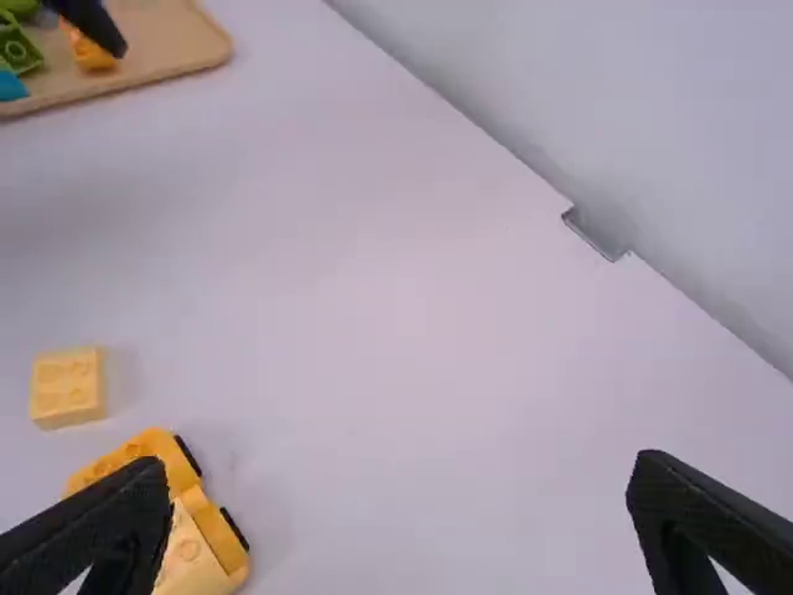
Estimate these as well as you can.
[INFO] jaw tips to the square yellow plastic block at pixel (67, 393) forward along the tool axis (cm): 14.7
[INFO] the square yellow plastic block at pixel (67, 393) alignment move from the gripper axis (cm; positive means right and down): (-18.5, 8.9)
